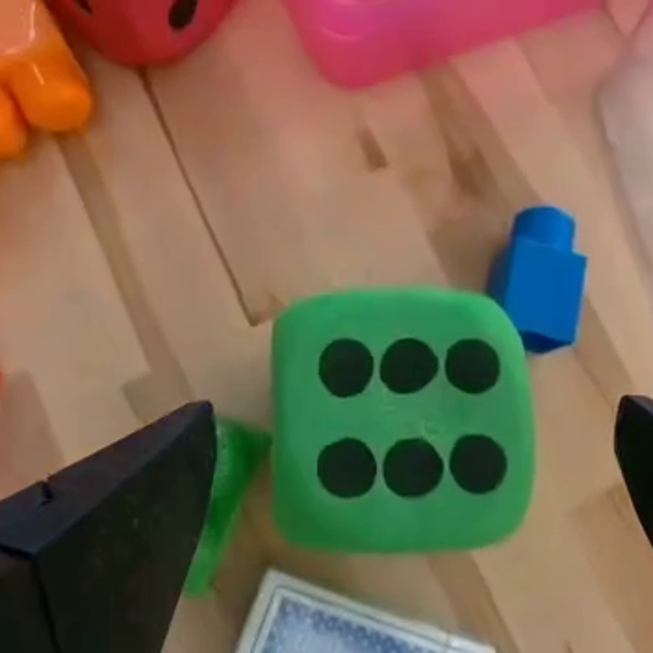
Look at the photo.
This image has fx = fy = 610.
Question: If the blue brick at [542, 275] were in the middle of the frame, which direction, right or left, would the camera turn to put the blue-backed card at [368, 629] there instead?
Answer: left

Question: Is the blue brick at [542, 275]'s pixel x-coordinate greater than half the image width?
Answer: yes

